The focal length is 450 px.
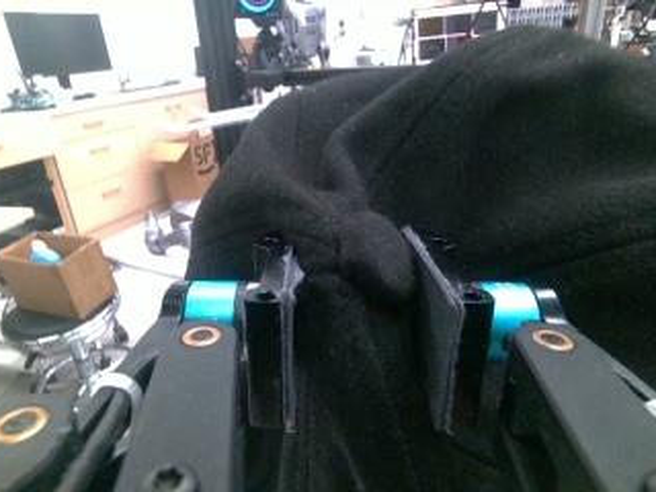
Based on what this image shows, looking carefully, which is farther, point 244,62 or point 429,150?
point 244,62

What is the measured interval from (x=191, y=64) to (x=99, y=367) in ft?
9.533

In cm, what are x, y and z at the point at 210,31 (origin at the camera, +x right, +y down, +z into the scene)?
(-34.4, -62.4, 127.6)

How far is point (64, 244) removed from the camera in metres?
1.251

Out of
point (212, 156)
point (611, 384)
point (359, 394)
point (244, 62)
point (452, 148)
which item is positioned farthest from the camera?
point (212, 156)

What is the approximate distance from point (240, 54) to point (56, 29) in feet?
7.039

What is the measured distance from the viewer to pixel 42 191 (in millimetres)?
2436

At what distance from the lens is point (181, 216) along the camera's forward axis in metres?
2.478

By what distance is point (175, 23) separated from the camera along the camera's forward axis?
345.6cm

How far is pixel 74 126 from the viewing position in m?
2.517

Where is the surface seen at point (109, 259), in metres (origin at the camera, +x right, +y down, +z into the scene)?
(-1.269, 0.077, 2.521)

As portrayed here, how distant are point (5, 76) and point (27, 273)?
1.980 metres

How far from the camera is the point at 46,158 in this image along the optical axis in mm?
2408

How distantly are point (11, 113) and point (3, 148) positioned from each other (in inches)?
8.83

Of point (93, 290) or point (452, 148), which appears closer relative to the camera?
point (452, 148)

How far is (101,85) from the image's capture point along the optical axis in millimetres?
2973

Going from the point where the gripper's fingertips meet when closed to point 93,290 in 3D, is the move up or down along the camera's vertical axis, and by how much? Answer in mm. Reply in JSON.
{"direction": "down", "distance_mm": 117}

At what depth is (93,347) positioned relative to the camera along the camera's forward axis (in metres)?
1.547

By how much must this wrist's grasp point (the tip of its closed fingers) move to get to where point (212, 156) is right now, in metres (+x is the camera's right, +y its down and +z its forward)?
(-0.813, -0.628, 2.947)

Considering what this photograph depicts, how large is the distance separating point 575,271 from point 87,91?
340.5 centimetres

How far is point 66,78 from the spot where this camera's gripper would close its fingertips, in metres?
3.319

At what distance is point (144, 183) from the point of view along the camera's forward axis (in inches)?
118.58

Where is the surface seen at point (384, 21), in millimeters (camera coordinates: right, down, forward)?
(565, -2276, 4523)

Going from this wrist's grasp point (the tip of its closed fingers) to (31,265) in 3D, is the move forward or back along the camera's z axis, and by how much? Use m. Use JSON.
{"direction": "forward", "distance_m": 1.019}

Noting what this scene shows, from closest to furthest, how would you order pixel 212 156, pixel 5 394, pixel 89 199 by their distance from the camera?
pixel 5 394 → pixel 89 199 → pixel 212 156

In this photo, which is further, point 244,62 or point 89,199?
point 89,199

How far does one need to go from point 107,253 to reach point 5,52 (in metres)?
1.282
